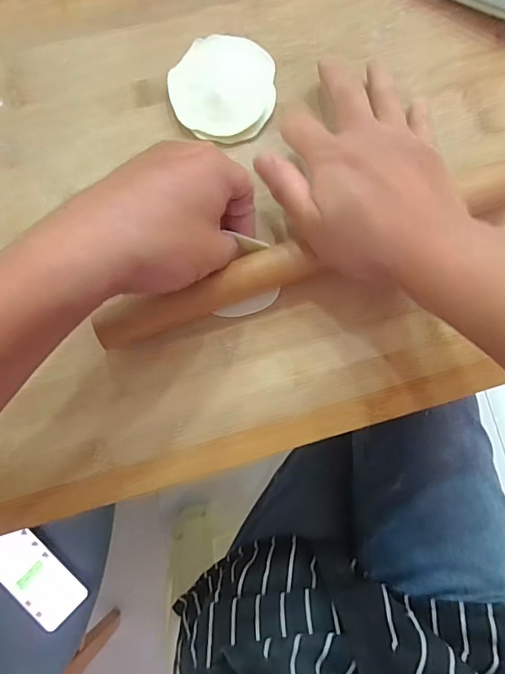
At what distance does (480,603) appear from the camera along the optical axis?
1.280ft

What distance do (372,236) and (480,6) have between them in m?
0.232

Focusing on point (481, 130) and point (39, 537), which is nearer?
point (481, 130)

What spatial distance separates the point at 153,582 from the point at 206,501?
242mm

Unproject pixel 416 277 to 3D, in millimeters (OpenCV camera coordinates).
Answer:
(88, -31, 246)

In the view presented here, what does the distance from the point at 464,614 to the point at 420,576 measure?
0.136ft

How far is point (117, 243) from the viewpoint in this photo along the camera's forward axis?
20.0 centimetres

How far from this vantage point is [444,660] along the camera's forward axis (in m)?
0.356

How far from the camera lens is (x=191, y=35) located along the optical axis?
1.125 ft

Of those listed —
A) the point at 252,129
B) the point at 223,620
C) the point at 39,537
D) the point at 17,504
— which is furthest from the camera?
the point at 39,537

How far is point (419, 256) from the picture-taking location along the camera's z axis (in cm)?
24.2

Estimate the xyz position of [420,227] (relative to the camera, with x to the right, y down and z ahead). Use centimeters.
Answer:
(8.9, -5.8, 24.3)

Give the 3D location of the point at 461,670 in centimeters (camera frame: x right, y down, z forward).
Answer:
(16.1, 25.7, 35.5)

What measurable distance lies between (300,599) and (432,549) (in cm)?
12.7

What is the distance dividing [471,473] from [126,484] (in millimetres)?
306

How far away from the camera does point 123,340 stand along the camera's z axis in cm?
29.3

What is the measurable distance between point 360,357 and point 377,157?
125mm

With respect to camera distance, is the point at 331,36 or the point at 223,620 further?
the point at 223,620

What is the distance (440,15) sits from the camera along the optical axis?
0.346 metres

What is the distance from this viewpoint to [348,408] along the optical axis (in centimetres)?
30.6

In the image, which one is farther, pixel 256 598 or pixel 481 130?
pixel 256 598

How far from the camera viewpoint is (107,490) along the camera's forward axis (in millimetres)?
297

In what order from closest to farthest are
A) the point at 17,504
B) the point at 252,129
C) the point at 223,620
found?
the point at 17,504 < the point at 252,129 < the point at 223,620
